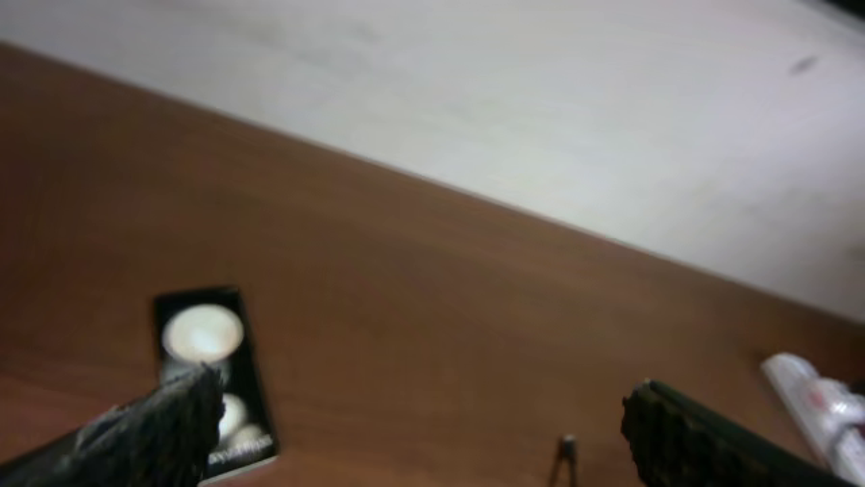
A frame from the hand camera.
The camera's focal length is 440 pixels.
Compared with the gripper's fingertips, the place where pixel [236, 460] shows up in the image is lower.
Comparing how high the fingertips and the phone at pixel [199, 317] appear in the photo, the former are lower.
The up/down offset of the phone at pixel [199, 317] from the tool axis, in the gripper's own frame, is 5.9 inches down.
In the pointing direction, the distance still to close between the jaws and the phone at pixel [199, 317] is 9.5 inches.
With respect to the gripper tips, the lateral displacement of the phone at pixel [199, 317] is 8.0 inches left.
